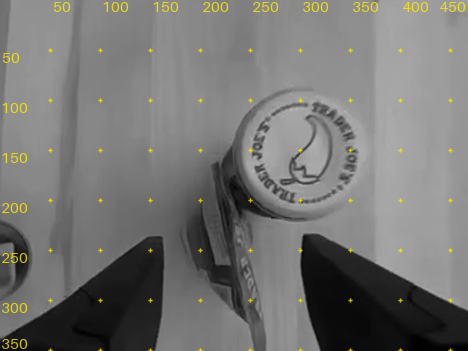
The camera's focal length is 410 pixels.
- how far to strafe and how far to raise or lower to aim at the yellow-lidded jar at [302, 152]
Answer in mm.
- It needs 29 mm right and 13 mm up.
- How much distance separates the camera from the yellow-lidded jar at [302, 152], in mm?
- Estimated at 149 mm.
